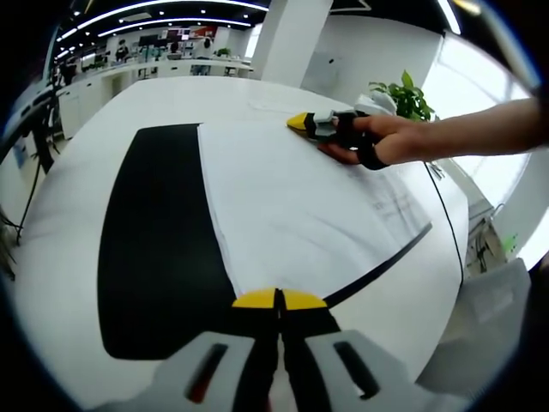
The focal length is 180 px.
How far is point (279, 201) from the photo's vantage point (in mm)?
186

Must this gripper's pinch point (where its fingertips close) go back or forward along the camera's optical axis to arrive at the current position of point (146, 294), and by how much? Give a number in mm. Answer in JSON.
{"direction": "back", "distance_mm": 25}

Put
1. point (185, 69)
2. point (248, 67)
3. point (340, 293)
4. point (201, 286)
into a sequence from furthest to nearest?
point (248, 67), point (185, 69), point (340, 293), point (201, 286)

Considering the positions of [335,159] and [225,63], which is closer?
[335,159]

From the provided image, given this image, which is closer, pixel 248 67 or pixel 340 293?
pixel 340 293

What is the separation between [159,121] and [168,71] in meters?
2.00

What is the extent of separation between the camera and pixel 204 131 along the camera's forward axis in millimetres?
258

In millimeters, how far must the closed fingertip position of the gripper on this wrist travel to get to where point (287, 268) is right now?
23

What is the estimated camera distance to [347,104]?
2.46 m

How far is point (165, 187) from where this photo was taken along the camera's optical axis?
0.16 m

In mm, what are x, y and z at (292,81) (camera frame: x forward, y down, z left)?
(2473, -2050, -254)

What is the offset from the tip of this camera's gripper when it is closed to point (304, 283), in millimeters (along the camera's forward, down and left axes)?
(13, 1, -17)

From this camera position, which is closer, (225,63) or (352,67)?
(225,63)

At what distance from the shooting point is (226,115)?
33.2cm

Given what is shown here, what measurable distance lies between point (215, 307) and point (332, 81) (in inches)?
137.34

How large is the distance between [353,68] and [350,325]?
331.2cm

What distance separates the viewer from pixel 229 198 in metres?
0.17

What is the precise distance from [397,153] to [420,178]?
1.525ft

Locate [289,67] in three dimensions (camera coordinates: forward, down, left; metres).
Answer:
(2.226, -2.179, -0.201)

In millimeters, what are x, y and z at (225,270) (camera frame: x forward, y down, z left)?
(124, 48, 38)

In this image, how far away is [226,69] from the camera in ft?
12.44

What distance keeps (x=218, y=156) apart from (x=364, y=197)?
0.20 metres

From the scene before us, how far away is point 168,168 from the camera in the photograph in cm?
18.0

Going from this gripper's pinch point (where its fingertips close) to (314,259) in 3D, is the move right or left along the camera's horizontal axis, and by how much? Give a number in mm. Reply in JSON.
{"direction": "right", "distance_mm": 28}

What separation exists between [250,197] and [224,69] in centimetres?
520.1

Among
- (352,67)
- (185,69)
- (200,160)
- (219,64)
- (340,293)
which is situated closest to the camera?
(340,293)

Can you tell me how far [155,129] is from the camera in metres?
0.23
